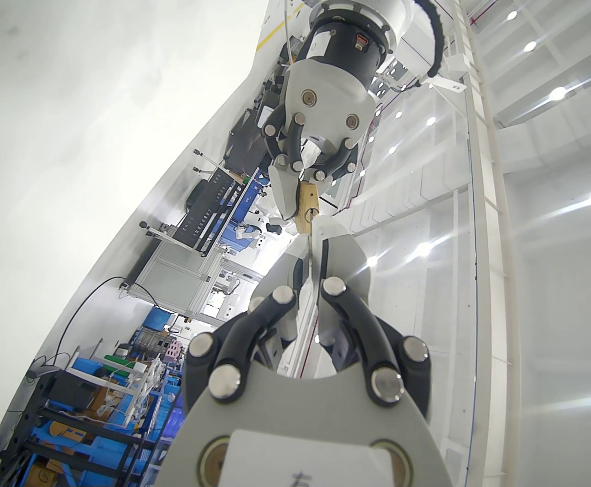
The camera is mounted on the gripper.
- lens-to-key seen at (311, 251) distance (centimetres): 11.8
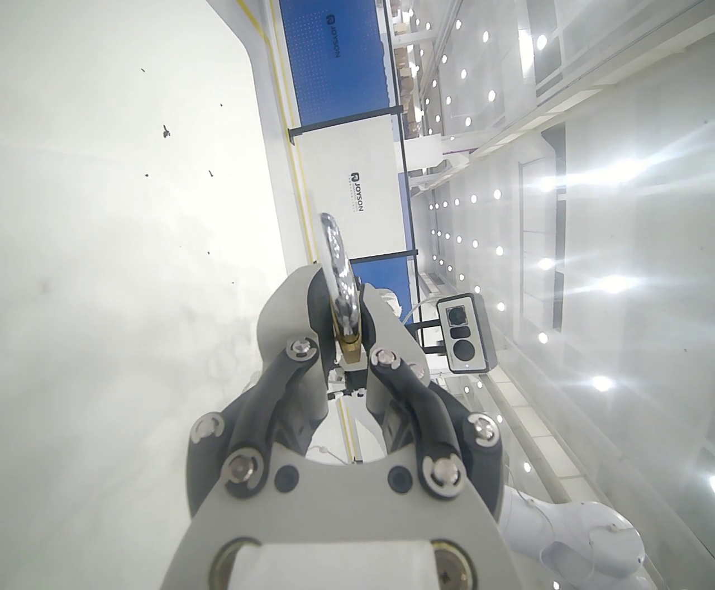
- lens-to-white panel seen at (357, 191) distance (centimetres): 281.9
